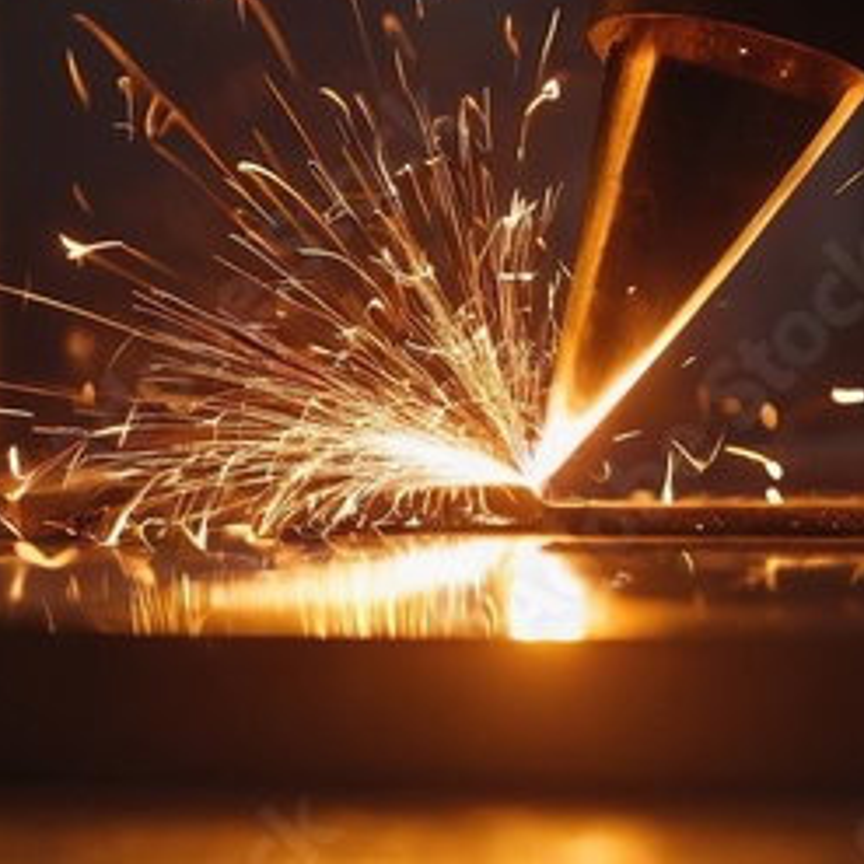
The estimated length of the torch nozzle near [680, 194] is 60 mm.
